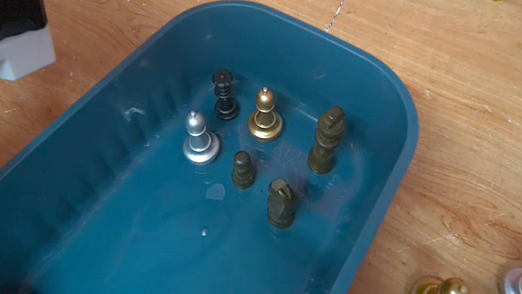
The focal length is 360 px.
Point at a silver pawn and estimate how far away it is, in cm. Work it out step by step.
Location: (201, 146)
Endpoints: (200, 164), (203, 118)
Size in the image = sqrt((203 - 200)**2 + (164 - 118)**2) = 46 px
Real size ~ 3.2 cm
Distance from the camera = focal length * real size / size in the image = 360 * 3.2 / 46 = 25.0 cm
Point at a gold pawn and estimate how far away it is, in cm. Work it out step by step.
Location: (266, 119)
Endpoints: (260, 140), (274, 97)
Size in the image = sqrt((274 - 260)**2 + (140 - 97)**2) = 45 px
Real size ~ 3.2 cm
Distance from the camera = focal length * real size / size in the image = 360 * 3.2 / 45 = 25.6 cm
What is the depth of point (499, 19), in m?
0.32
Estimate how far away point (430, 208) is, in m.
0.23
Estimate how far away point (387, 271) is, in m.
0.21
